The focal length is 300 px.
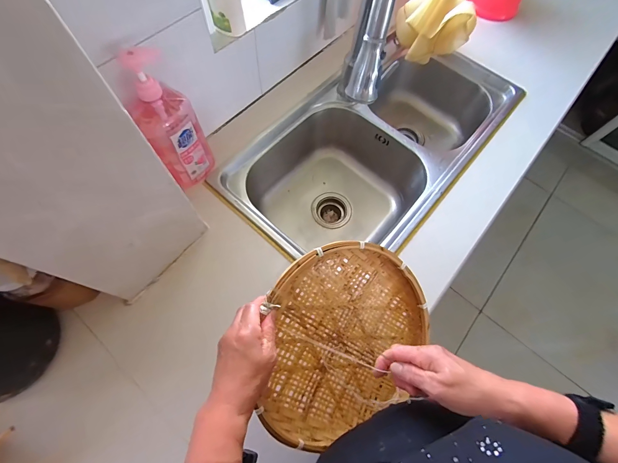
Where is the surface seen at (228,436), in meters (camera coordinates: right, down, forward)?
(-0.080, 0.206, 0.298)

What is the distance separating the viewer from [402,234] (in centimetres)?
59.8

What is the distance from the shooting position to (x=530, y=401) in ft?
0.973

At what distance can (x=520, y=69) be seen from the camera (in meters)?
1.008

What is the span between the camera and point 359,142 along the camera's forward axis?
2.668ft

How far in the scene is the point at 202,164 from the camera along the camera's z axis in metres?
0.605

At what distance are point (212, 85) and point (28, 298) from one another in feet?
1.570

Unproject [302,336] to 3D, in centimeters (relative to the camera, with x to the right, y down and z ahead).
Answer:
(-1.0, 15.7, 44.5)

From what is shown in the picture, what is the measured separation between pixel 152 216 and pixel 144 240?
0.049 meters

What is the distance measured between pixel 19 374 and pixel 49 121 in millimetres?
403

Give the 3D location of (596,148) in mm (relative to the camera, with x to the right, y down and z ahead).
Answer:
(1473, -424, 1527)

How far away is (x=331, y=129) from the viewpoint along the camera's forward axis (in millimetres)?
798

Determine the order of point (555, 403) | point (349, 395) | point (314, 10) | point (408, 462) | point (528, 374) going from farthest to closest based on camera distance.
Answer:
point (528, 374)
point (314, 10)
point (349, 395)
point (555, 403)
point (408, 462)

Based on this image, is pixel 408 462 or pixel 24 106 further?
pixel 408 462

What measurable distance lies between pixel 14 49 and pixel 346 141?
70.0 cm

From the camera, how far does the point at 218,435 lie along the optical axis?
11.65 inches

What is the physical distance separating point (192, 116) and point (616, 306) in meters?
1.840

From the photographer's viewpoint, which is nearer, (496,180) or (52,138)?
(52,138)

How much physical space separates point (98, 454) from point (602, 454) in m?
0.683

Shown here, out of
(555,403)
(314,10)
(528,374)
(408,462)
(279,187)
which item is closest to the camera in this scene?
(408,462)

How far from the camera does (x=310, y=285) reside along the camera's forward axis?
0.449 meters

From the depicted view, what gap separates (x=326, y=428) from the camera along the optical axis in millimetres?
443

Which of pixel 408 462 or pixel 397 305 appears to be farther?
pixel 397 305
